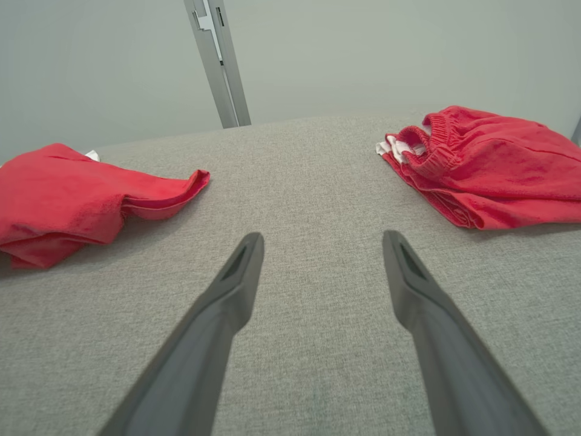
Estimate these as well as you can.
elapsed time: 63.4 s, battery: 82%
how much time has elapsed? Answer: 63.4 seconds have elapsed.
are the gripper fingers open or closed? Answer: open
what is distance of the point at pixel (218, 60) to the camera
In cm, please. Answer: ~68.7 centimeters.
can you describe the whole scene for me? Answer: two crumpled pieces of red clothing lie on a grey fabric-like surface, one on the left and one on the right. a pair of grey gripper fingers reaches in from the bottom, and there's a pale wall with a silvery metal strip or post behind.
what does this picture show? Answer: a gripper's view of a grey surface with a red garment lying on either side.
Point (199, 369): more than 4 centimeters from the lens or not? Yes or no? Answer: Yes.
